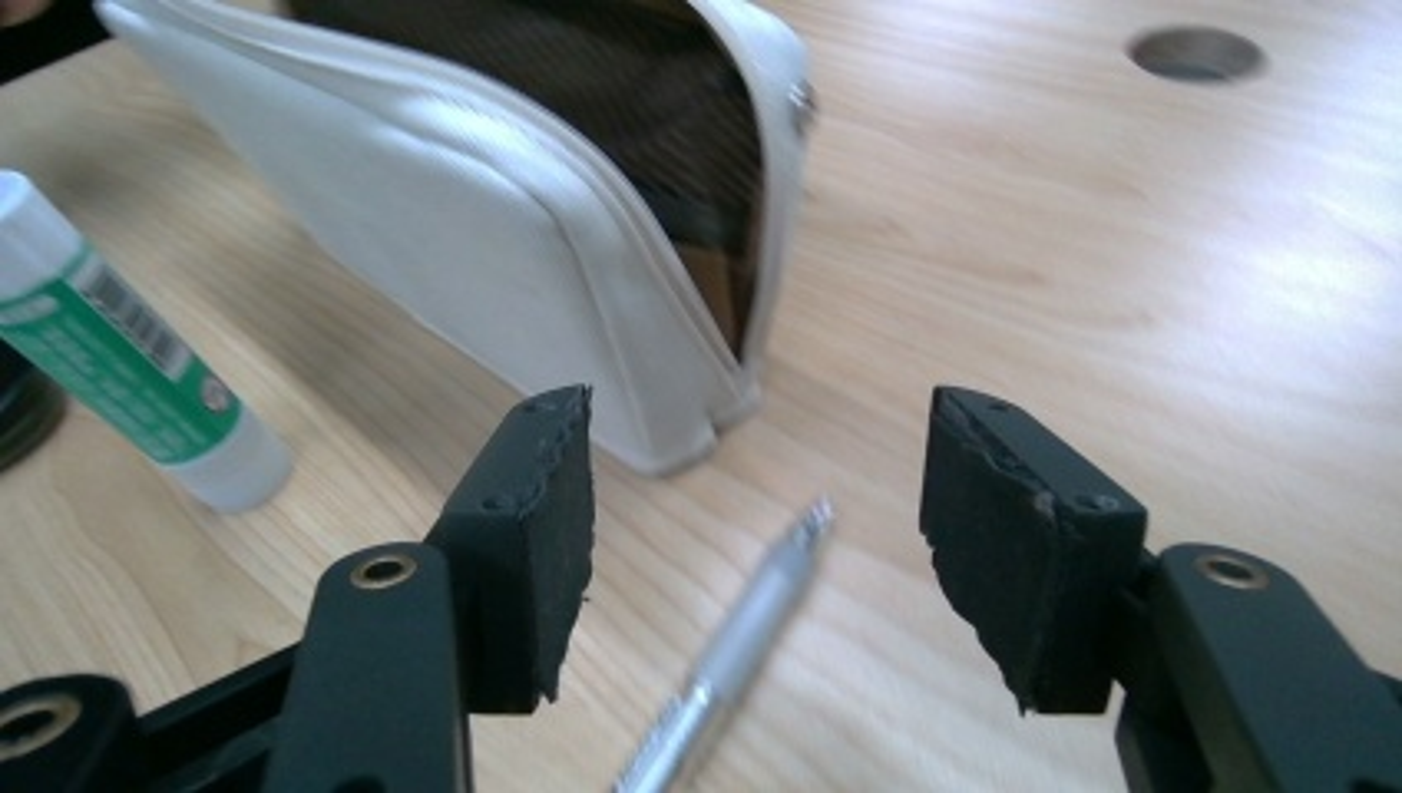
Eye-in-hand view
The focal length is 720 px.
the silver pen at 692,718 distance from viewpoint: 0.15 m
